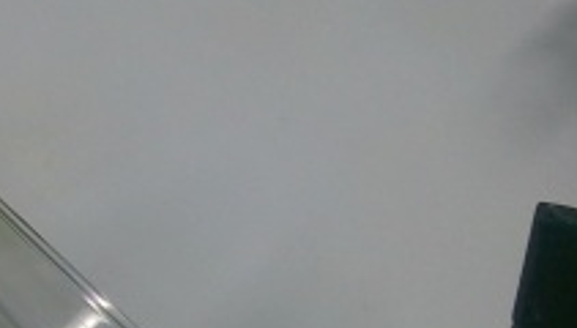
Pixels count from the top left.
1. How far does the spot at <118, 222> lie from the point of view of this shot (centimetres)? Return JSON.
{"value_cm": 24.0}
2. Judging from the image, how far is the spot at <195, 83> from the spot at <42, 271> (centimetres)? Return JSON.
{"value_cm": 13.3}
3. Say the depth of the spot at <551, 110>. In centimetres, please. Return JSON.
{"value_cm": 36.2}
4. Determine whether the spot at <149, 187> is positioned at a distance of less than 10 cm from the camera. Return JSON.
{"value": false}
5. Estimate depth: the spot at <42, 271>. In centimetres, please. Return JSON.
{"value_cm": 21.6}
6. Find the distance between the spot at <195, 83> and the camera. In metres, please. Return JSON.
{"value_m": 0.308}
